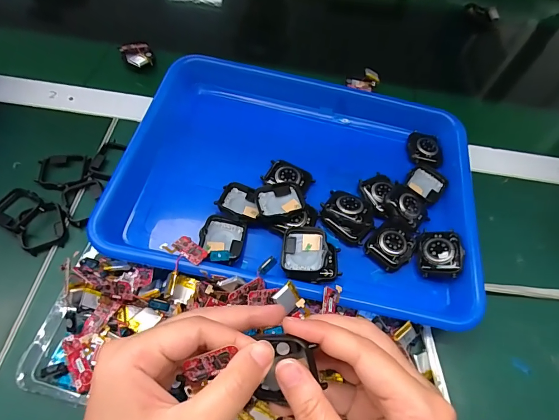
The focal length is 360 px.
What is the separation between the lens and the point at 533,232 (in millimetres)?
378

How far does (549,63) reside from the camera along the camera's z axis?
161.0cm

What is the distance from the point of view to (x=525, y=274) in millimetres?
340

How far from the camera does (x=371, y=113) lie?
408 millimetres

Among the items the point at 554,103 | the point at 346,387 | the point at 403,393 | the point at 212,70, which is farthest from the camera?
the point at 554,103

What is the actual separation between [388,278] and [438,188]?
0.12 m

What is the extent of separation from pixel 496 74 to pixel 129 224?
1.79 metres

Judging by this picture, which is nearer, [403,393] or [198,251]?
[403,393]

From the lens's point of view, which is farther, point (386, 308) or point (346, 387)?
point (386, 308)

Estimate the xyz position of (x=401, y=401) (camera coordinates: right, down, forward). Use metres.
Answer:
(0.056, 0.088, 0.163)

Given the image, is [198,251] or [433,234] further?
[433,234]

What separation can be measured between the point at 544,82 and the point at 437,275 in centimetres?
186.0

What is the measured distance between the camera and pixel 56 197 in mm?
334

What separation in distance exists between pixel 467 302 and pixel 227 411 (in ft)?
0.71

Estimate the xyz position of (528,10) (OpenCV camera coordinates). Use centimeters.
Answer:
(51.9, -41.6, 74.3)

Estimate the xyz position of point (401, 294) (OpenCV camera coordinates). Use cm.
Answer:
(10.4, 7.2, 30.2)

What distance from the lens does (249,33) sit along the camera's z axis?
1.07 m

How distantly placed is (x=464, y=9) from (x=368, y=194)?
44.4 cm

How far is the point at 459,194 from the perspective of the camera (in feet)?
1.15

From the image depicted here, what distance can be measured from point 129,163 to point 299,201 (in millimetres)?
157

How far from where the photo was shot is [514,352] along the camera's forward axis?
309 millimetres

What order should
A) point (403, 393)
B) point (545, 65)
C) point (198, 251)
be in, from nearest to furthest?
point (403, 393) → point (198, 251) → point (545, 65)

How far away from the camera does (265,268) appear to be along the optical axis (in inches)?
10.61
